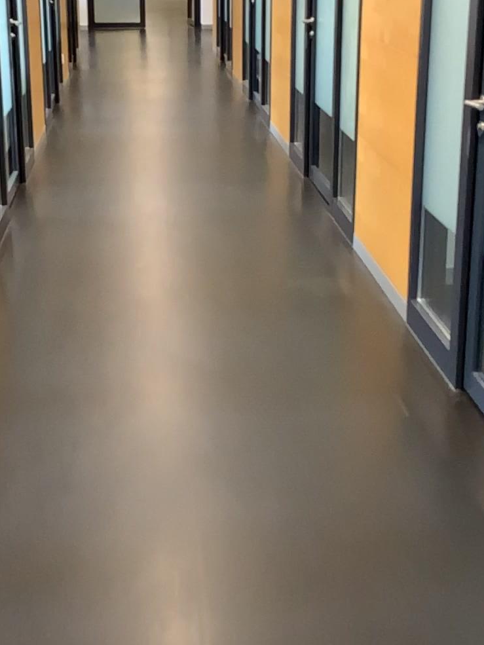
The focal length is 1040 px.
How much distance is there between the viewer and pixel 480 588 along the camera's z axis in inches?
103

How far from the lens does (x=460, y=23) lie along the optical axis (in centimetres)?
327

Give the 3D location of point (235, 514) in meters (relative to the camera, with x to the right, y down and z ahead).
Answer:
(-0.02, 0.52, 2.94)

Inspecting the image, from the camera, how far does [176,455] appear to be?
324 centimetres

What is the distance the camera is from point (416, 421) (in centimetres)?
347

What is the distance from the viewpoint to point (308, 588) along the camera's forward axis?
263 centimetres

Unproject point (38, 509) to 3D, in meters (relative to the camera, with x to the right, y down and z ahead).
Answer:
(-0.56, 0.51, 2.94)

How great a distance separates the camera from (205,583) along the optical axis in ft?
8.67

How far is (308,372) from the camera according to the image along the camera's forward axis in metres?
3.83

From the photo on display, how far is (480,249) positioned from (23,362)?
1.69m

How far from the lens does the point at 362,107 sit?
15.3 ft

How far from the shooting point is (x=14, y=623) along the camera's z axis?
2.49 metres

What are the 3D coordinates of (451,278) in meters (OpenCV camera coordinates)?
(0.71, -0.15, 3.56)
